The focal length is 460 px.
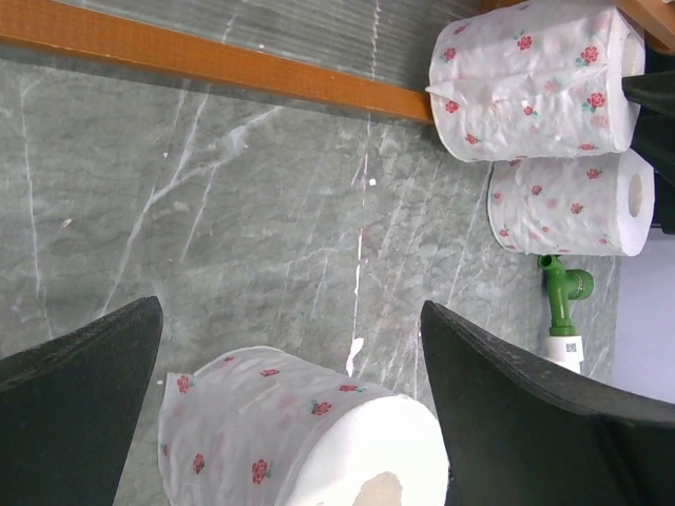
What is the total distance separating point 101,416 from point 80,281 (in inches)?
5.39

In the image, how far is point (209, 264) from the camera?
0.264 m

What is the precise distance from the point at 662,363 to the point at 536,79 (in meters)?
0.636

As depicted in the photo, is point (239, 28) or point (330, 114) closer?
point (239, 28)

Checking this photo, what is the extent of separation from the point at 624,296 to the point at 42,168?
83.8 centimetres

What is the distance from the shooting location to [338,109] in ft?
1.077

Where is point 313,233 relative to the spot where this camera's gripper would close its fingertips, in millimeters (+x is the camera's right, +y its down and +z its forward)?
(-1, -32, 169)

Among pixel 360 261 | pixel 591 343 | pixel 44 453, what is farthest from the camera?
pixel 591 343

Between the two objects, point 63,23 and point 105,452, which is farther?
point 63,23

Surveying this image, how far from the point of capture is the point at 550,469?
7.2cm

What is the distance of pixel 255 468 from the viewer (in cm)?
18.6

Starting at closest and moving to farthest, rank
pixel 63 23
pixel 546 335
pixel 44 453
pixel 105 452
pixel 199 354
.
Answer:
pixel 44 453, pixel 105 452, pixel 63 23, pixel 199 354, pixel 546 335

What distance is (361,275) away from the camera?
351 mm

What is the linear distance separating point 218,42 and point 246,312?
156 millimetres

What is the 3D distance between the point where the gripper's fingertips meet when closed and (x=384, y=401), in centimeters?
8.0

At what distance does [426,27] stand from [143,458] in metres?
0.384

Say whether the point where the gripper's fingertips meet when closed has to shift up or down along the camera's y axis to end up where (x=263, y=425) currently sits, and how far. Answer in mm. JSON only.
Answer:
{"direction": "down", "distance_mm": 58}

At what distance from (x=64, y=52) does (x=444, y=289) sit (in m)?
0.343

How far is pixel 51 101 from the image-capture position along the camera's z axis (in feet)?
0.671

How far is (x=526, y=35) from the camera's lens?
304mm

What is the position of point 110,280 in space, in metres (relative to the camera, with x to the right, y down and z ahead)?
(-0.117, 0.014, 0.226)

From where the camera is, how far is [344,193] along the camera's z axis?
1.102ft

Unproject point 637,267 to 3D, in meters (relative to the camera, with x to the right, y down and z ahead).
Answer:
(0.482, 0.023, 0.760)

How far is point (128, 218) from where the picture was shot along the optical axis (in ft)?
0.758

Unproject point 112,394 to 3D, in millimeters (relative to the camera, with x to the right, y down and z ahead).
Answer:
(-56, 35, 108)

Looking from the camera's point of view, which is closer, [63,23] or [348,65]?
[63,23]

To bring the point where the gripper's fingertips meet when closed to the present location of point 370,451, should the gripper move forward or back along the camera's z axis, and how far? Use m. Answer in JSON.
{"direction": "forward", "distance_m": 0.047}
